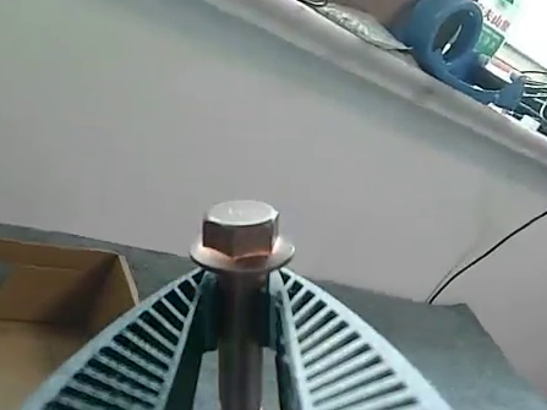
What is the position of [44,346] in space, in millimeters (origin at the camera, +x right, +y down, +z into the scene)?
(-148, 92, 355)

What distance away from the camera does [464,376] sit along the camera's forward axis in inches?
24.35

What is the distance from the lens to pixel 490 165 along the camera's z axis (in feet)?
2.103

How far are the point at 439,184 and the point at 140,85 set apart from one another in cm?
35.9

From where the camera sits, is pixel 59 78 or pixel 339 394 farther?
pixel 59 78

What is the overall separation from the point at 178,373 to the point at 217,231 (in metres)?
0.029

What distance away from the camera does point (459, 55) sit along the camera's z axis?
1.775ft

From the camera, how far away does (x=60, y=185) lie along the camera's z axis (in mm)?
445

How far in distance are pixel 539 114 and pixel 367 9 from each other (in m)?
0.274

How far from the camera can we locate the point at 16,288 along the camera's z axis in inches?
13.58

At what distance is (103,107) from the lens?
1.386 ft

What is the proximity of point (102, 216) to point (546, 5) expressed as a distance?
986mm

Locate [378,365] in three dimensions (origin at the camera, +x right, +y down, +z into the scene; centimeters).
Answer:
(1.8, 2.7, 9.4)

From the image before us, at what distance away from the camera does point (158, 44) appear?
0.412 metres

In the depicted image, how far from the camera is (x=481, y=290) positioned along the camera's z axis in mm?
777

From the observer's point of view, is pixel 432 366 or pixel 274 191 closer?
pixel 274 191

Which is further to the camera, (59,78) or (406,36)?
(406,36)
